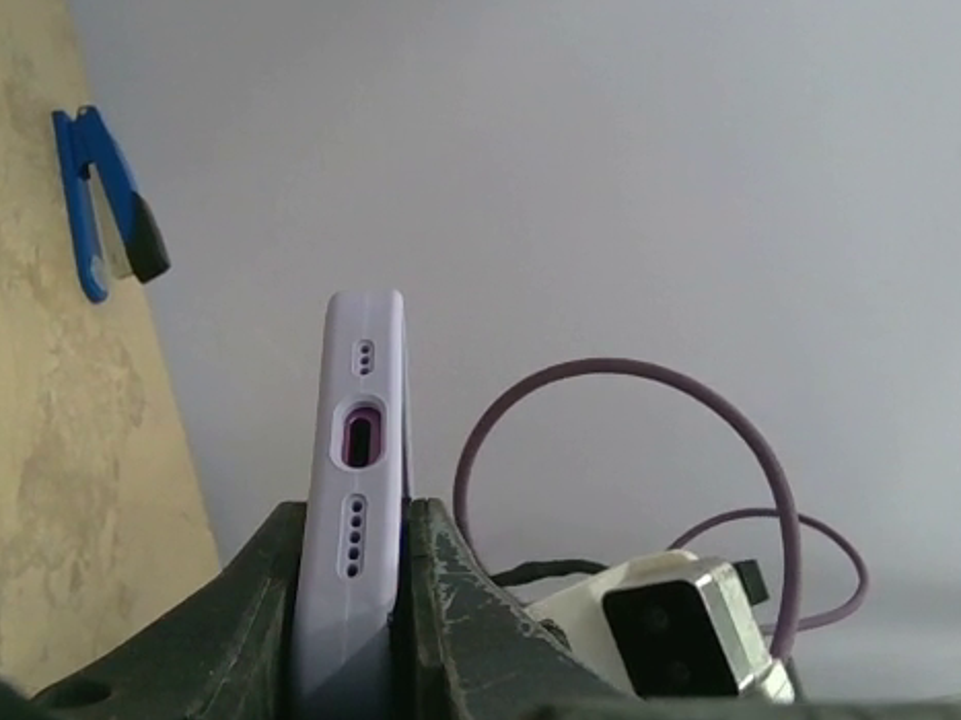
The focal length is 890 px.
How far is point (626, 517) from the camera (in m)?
0.821
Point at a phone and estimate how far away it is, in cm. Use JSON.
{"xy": [359, 486], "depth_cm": 11.5}
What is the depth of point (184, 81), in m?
0.810
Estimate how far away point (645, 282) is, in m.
0.805
